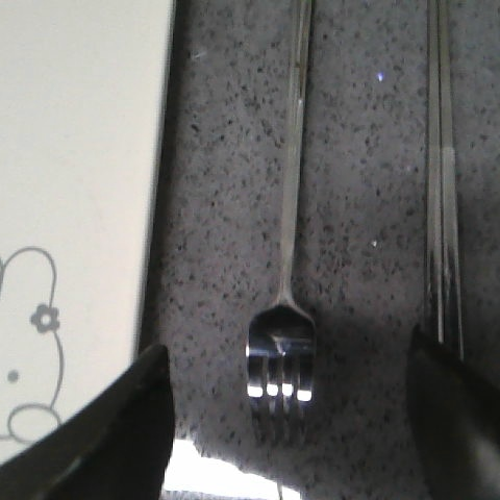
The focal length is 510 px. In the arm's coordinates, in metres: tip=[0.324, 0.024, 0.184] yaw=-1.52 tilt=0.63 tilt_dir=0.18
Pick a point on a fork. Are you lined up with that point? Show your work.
Fork: pixel (281, 332)
Where the gripper would land if lowered straight down: (309, 377)
Offset right in the image ≈ -0.009 m
Offset up in the image ≈ 0.014 m
Image right, in the arm's axes = (cos(yaw), sin(yaw)) = (cos(-1.52), sin(-1.52)) = (0.051, -0.999)
Image up, in the arm's axes = (-sin(yaw), cos(yaw)) = (0.999, 0.051)
Move = offset right × image right + offset up × image up = -0.009 × (0.051, -0.999) + 0.014 × (0.999, 0.051) = (0.014, 0.010) m
New position = tip + move = (0.324, 0.024) + (0.014, 0.010) = (0.338, 0.034) m
Length of the move = √(0.014² + 0.010²) = 0.017 m
Lined up (within 0.02 m)? 0.017 < 0.02, so yes
